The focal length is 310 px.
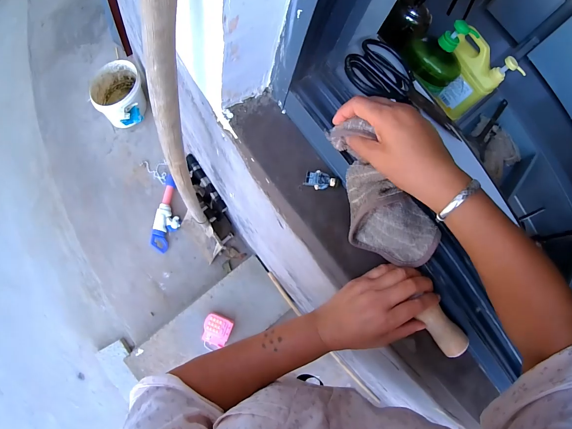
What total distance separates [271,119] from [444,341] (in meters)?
0.372

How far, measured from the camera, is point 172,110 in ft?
1.155

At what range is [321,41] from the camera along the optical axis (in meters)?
0.316

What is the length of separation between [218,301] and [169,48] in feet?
3.440

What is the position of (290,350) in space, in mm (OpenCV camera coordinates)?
(1, 161, 336)

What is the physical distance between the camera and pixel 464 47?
0.478 meters

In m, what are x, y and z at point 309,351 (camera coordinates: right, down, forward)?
(0.023, 0.165, 0.338)

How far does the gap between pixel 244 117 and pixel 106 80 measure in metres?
1.376

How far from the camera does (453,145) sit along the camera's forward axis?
1.279 feet

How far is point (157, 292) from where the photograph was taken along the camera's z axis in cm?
126.1

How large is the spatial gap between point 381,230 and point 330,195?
0.259ft

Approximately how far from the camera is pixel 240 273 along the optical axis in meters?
1.219

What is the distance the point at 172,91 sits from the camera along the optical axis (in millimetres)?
317

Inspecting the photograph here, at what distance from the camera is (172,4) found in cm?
20.9

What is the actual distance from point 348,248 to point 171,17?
1.052 feet

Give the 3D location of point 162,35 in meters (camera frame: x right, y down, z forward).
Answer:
(-0.121, -0.159, 0.231)

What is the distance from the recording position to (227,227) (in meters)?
1.381
